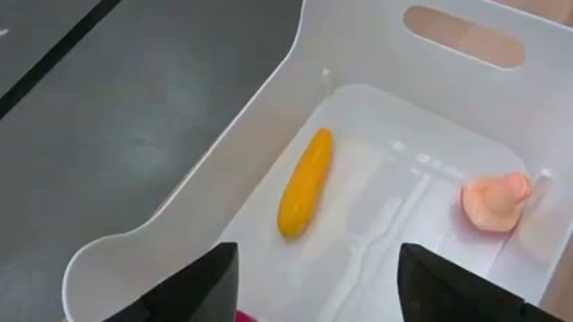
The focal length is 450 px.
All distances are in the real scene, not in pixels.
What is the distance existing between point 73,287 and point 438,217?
17.1cm

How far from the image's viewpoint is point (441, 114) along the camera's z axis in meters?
0.254

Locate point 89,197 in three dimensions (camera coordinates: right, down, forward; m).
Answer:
(-0.532, 0.101, 1.206)

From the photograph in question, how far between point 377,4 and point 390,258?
12.4cm

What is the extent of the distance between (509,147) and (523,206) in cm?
4.2

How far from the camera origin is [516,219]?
209mm

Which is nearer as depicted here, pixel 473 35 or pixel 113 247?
pixel 113 247

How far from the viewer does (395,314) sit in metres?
0.211

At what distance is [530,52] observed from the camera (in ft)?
0.632

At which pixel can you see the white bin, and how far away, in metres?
(557, 67), 0.189 metres

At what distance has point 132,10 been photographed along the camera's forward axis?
152.2 cm

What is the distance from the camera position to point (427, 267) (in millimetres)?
89

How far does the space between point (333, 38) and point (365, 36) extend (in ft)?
0.055

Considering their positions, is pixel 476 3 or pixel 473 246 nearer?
pixel 476 3

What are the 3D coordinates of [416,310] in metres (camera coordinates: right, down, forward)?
(0.027, 0.031, 0.092)

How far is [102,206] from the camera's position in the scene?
46.81 inches

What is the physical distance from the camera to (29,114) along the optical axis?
4.514 feet
